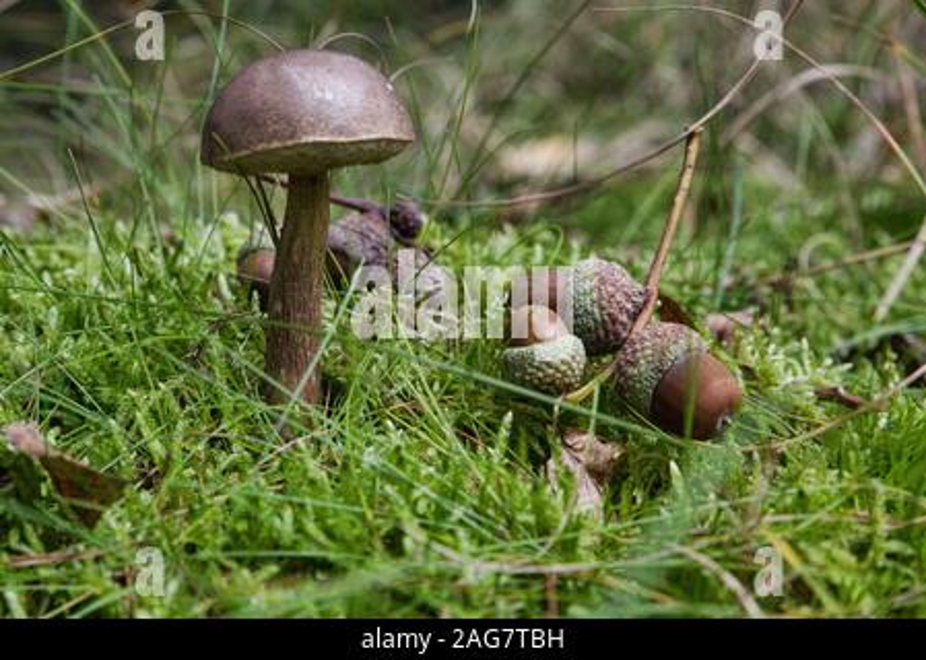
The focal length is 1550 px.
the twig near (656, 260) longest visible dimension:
6.6 centimetres
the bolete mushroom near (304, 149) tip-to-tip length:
6.9 centimetres
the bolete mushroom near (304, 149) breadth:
4.0 centimetres
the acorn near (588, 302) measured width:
1.7 centimetres
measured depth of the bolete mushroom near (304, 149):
29.8 centimetres
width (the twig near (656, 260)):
0.3 centimetres
